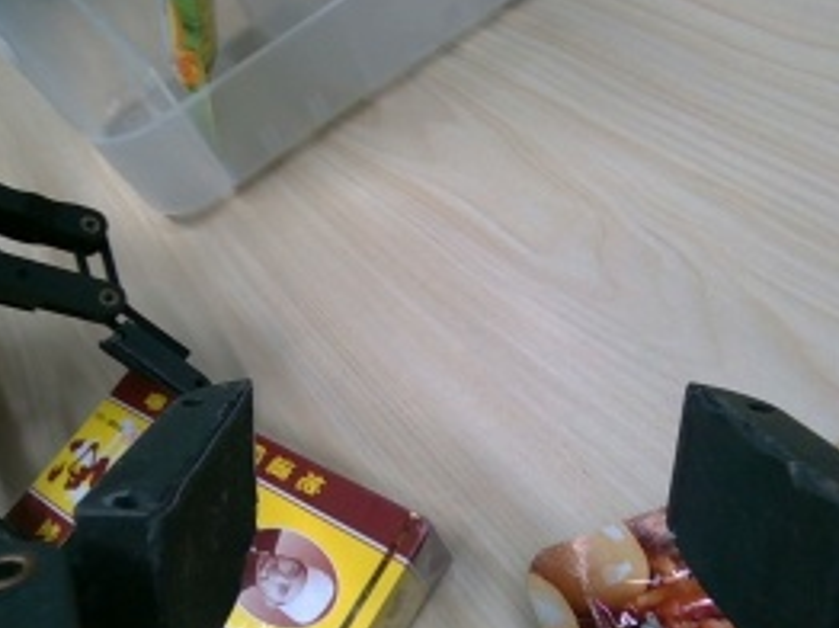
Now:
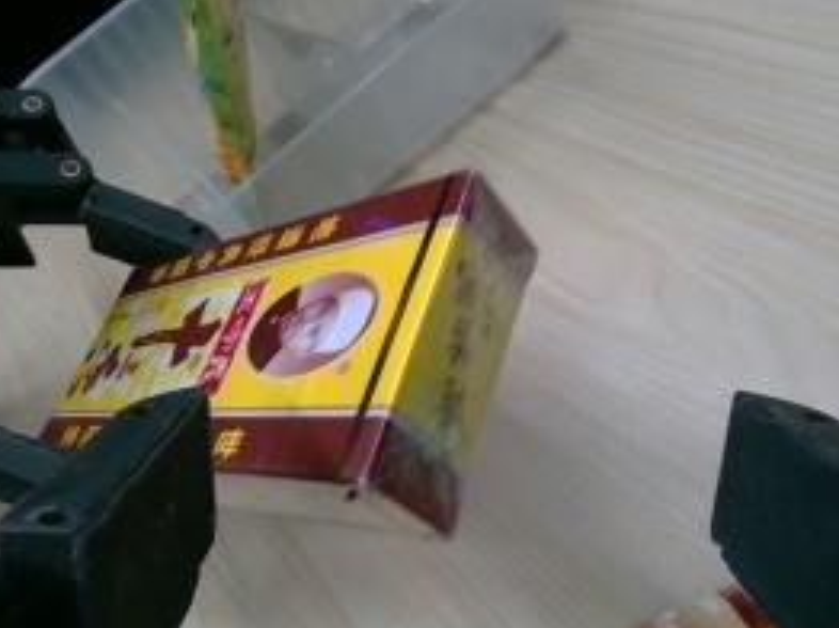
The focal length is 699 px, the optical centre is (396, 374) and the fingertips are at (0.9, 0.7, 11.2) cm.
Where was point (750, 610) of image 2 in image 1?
[650, 540]
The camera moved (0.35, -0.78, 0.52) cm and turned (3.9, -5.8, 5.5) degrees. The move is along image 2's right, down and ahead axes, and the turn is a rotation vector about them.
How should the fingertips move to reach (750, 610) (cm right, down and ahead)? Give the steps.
In image 1: (650, 540)
Lens distortion: small
Without the rotation = (650, 540) rotated by (-3.9, 5.8, -5.5) degrees = (757, 569)
Shift in y = 569 − 610 = -41 px
Pixels from centre = 569 − 374 = 195 px
Depth = (focal length × move down − pixels from centre × move ahead) / shift = (699 × (-0.78) − 195 × 0.52) / (-41) = (-545.22 − 101.4) / (-41) = -646.62 / (-41) = 15.8 cm
Right of the camera = (x − centre x) × depth / focal length = (750 − 396) × 15.8 / 699 = 8.0 cm
Down from the camera = (y − centre y) × depth / focal length = (610 − 374) × 15.8 / 699 = 5.3 cm
Offset = (right, down, depth) − fingertips = (8.0, 5.3, 15.8) − (0.9, 0.7, 11.2) = (7.1, 4.6, 4.6) cm
Between the fingers? no
